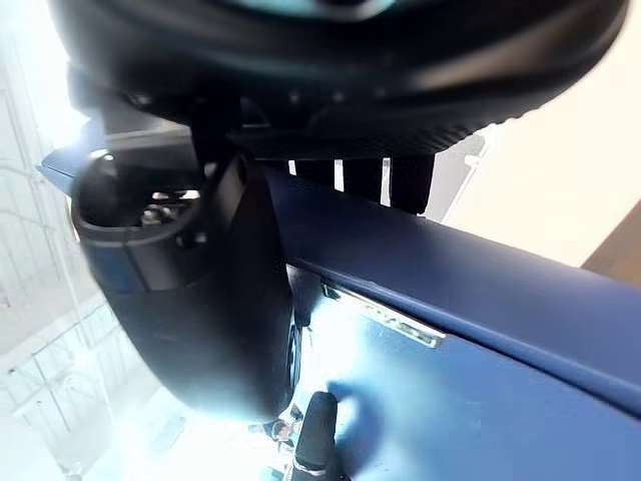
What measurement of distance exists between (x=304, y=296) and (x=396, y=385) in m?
0.043

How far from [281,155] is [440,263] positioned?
0.047 meters

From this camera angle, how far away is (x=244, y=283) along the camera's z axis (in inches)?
2.15

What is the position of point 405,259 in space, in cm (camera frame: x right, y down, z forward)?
(2.0, 0.4, 7.7)

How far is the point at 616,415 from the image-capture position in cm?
6.4

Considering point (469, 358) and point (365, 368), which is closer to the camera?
point (469, 358)

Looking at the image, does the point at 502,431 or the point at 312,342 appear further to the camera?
the point at 312,342

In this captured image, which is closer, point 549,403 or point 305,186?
point 549,403

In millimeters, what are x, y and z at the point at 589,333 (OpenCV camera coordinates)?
(56, 19, 64)

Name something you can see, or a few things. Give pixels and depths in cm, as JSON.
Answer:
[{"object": "cover", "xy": [502, 391], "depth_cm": 7.4}]

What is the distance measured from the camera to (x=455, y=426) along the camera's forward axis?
0.096m

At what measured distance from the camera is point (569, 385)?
63 millimetres

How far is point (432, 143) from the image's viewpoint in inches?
2.60

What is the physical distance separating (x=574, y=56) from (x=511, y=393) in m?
0.071

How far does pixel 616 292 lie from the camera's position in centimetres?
7.4

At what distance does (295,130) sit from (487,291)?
5.6 cm

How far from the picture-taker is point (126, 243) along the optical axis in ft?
0.135

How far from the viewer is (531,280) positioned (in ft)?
0.238
